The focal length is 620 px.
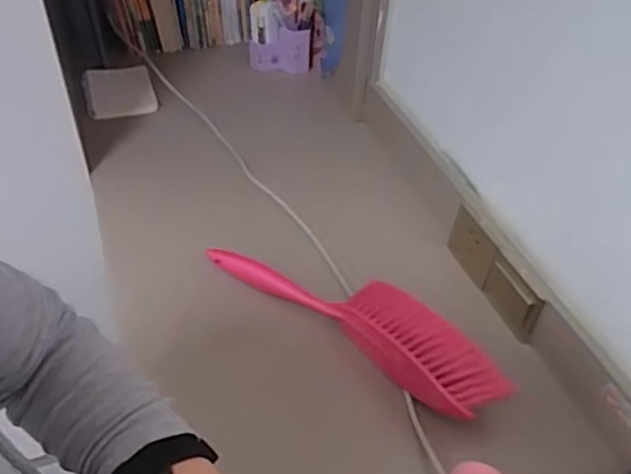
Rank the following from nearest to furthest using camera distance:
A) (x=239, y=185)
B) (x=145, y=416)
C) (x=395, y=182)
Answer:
(x=145, y=416), (x=239, y=185), (x=395, y=182)

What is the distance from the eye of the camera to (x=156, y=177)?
0.950m

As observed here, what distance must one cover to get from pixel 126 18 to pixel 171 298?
57.0cm

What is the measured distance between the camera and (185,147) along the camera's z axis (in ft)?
3.227

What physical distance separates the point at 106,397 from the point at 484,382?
39.0 centimetres

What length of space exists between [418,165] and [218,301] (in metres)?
0.362

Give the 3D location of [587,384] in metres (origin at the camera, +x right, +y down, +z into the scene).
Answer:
(0.284, 0.154, 0.645)

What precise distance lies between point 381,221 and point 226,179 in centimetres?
28.3

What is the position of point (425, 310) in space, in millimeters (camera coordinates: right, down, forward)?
(122, 82, 687)

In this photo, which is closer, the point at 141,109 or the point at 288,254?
the point at 288,254

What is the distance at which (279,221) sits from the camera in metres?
0.868

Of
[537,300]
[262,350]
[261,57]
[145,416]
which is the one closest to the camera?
[145,416]

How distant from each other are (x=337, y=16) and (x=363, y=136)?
0.204 m

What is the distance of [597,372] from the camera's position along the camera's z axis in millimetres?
626

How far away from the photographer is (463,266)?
2.663ft

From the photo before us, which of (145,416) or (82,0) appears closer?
(145,416)

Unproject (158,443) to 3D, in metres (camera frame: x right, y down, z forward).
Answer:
(-0.093, 0.122, 0.364)

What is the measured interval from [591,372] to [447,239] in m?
0.274

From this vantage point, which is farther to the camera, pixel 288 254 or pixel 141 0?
pixel 141 0

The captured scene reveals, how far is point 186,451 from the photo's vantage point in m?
0.373

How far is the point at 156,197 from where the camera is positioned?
0.921 meters

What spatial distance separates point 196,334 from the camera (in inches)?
32.14

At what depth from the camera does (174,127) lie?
1.023 meters
